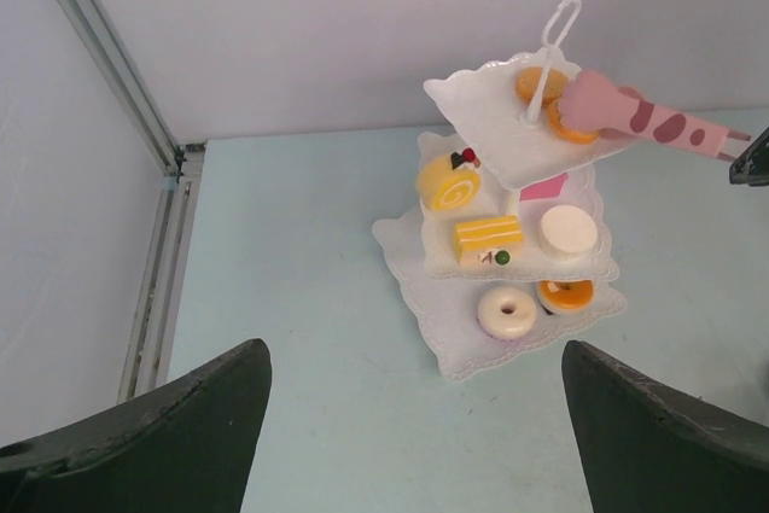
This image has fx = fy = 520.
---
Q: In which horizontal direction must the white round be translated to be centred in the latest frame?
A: Left.
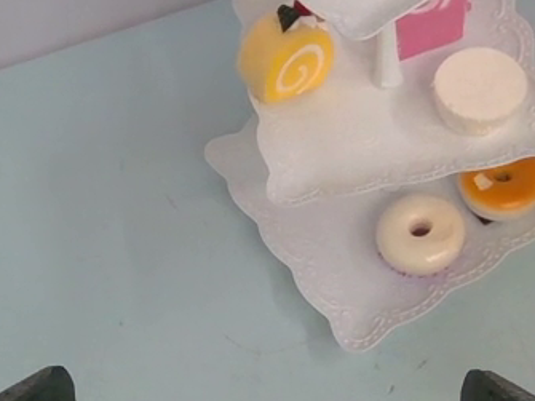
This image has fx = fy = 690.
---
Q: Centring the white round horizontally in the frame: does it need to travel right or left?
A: Left.
